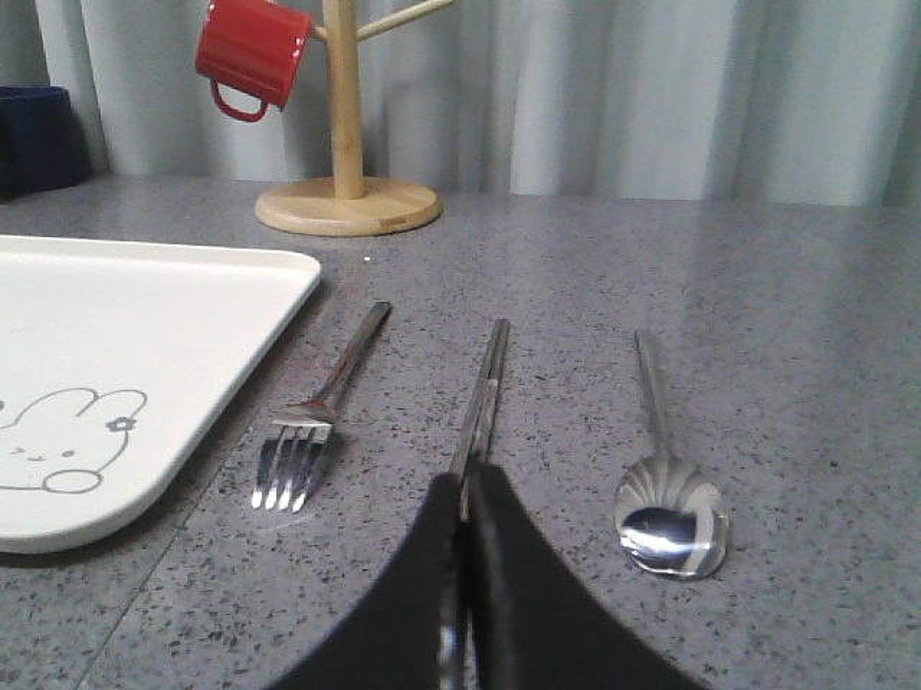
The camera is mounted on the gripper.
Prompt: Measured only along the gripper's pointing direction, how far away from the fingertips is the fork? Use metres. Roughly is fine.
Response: 0.13 metres

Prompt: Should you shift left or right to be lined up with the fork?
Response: Left

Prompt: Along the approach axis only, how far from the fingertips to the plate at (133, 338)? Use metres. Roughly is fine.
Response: 0.24 metres

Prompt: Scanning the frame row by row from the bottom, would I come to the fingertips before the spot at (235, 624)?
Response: No

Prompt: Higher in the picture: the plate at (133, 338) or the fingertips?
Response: The plate at (133, 338)

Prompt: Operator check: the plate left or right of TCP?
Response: Left

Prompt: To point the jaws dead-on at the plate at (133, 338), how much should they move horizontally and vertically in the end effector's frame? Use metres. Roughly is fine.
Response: 0.17 metres left and 0.06 metres down

